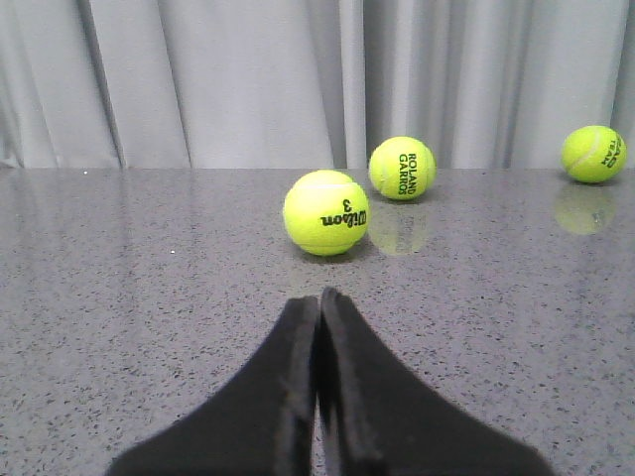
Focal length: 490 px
I need the depth offset of the spot at 602,53 relative to the spot at 405,414, please.
[a] 759 mm [b] 509 mm
b
Under 200 mm from the camera, the spot at 605,197?
[a] No [b] Yes
a
Check whether the distance from the camera to the spot at 156,412 is below 400 mm.
[a] Yes [b] No
a
